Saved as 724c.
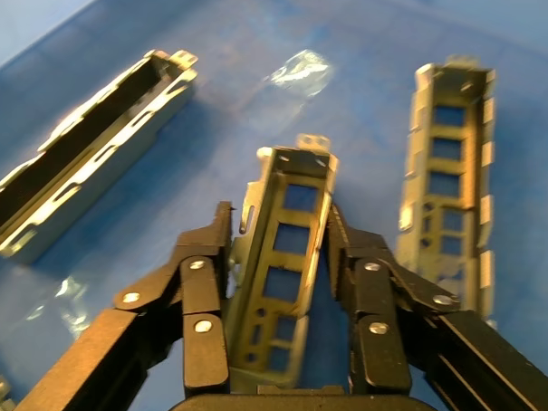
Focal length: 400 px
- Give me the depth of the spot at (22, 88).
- 252mm
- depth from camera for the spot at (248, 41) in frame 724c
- 260mm
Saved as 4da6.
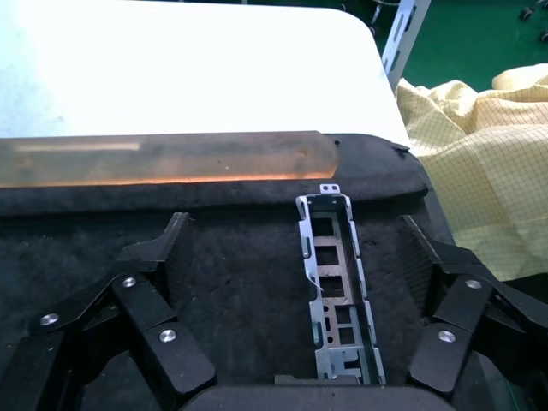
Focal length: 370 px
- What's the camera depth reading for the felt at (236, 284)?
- 231mm
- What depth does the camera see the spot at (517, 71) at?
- 489mm
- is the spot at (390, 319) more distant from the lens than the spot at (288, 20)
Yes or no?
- No
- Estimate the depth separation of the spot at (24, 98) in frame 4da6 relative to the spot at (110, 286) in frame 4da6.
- 225mm
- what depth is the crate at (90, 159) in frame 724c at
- 197mm
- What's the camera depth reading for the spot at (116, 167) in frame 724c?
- 207mm
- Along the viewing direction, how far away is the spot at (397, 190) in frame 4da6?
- 272mm
